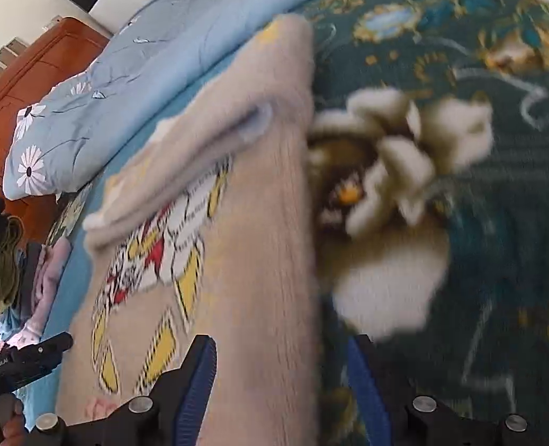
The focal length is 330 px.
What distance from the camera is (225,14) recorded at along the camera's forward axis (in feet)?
1.61

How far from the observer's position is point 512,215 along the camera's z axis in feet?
0.34

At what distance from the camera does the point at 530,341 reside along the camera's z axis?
0.255 feet

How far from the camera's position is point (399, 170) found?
15.5cm

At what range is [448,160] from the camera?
138mm

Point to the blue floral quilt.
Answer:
(174, 37)

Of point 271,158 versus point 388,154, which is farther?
point 271,158

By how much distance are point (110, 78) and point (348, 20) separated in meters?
0.96

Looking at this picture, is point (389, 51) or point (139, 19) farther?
point (139, 19)

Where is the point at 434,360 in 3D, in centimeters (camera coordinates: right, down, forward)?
(5.7, 4.7, 9.7)

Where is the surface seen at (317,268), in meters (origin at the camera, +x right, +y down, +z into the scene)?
(0.021, 0.022, 0.156)

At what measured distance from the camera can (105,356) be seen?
23.4 cm

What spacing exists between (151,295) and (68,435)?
0.17 meters

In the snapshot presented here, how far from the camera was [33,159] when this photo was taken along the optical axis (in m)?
0.81

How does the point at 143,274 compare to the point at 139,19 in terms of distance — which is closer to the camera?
the point at 143,274

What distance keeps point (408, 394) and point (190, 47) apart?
2.055ft

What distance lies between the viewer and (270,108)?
21.5 centimetres

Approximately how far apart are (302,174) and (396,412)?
14.0 centimetres
